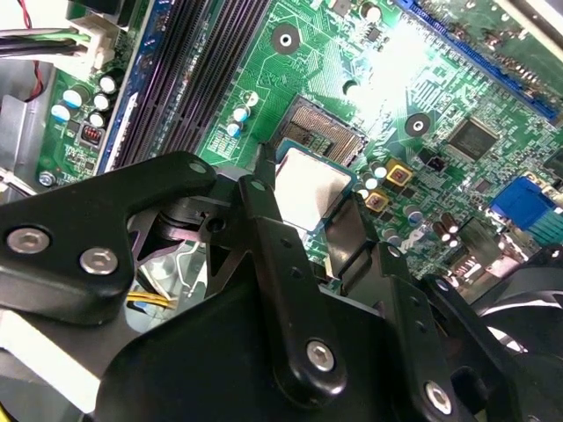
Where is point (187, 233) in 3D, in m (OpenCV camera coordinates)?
(-0.029, 0.008, 0.107)

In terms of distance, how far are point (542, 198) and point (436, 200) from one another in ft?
0.17

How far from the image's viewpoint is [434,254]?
0.22 meters

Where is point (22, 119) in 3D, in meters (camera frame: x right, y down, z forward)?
(-0.127, -0.044, 0.169)

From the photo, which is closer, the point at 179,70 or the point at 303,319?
the point at 303,319

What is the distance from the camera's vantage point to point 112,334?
0.06m

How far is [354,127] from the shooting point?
169 mm

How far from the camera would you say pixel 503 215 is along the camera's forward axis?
193 mm

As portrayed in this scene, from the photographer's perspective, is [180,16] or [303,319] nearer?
[303,319]

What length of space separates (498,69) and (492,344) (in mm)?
111

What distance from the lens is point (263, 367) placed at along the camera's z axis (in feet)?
0.21

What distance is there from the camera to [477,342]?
99 mm

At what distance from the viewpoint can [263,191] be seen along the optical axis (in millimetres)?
112

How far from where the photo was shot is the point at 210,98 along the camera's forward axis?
0.520ft

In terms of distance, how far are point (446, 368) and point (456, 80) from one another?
0.433 ft

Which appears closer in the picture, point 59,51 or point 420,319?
point 420,319

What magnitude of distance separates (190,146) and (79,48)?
0.06m
